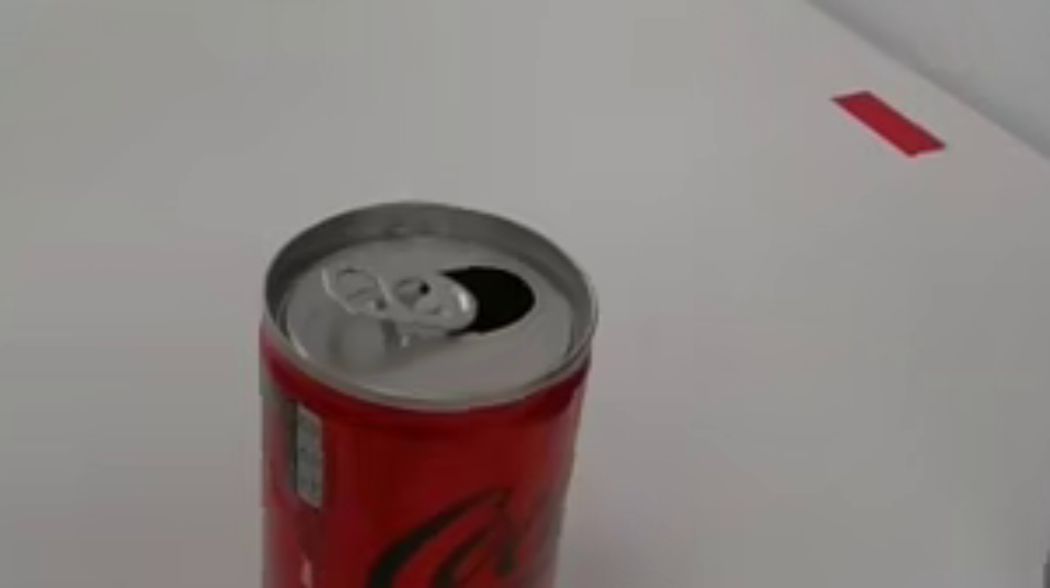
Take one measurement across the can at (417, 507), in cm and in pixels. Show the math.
Actual span: about 4.8 cm
Edges: (264, 507), (561, 507)
Span in the image = 561 - 264 = 297 px
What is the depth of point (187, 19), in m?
0.535
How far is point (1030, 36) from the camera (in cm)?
48.5
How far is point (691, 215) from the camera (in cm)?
43.5
